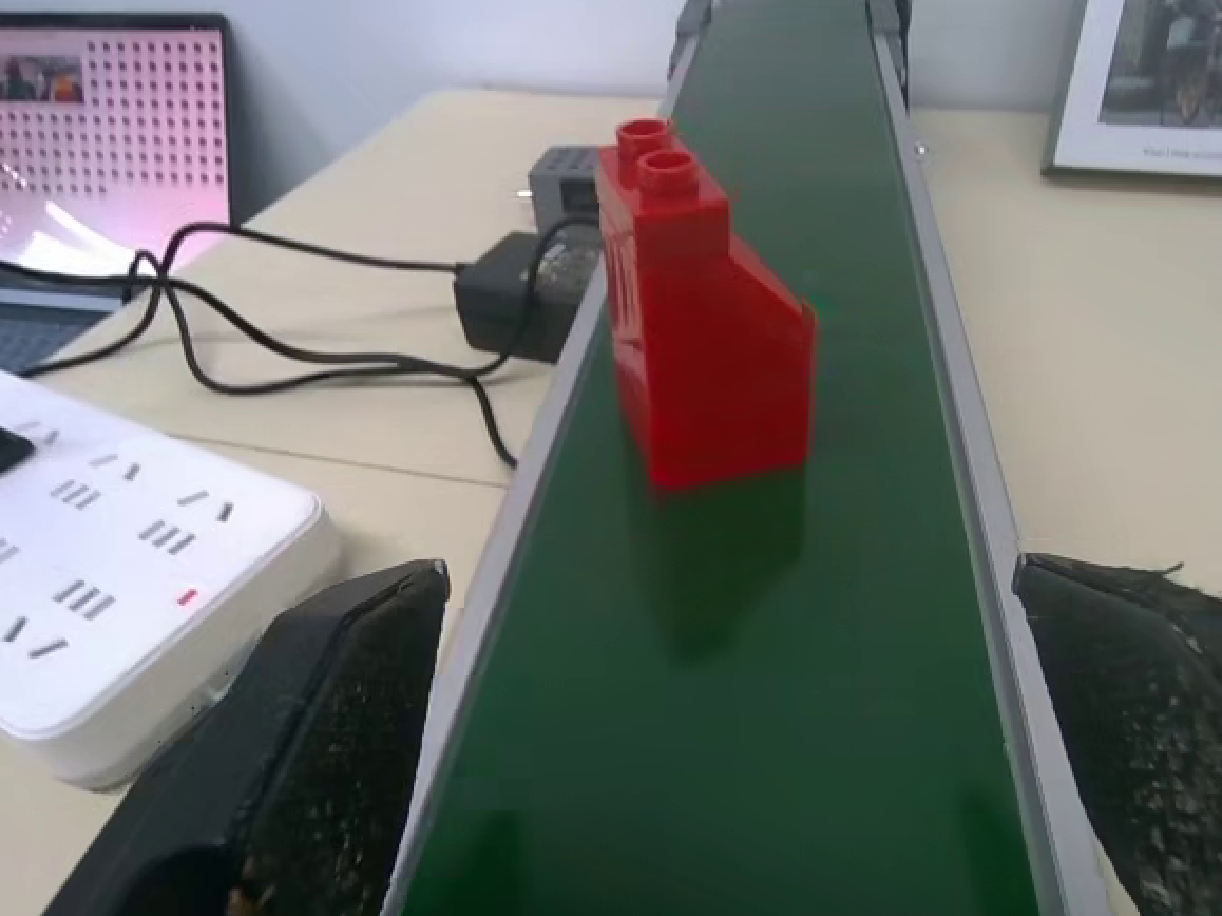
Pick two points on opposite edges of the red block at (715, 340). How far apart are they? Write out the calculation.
Physical size: about 6.0 cm
Opposite edges: (697, 161), (730, 480)
Size in pixels = sqrt((730 - 697)^2 + (480 - 161)^2) = 321 px
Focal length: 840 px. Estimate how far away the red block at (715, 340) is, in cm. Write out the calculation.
Distance = focal length * physical size / size in pixels = 840 * 6.0 / 321 = 15.7 cm
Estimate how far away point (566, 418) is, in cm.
19.2
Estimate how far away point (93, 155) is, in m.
0.840
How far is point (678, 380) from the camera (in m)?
0.151
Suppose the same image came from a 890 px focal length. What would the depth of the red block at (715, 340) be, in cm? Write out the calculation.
Distance = focal length * physical size / size in pixels = 890 * 6.0 / 321 = 16.6 cm
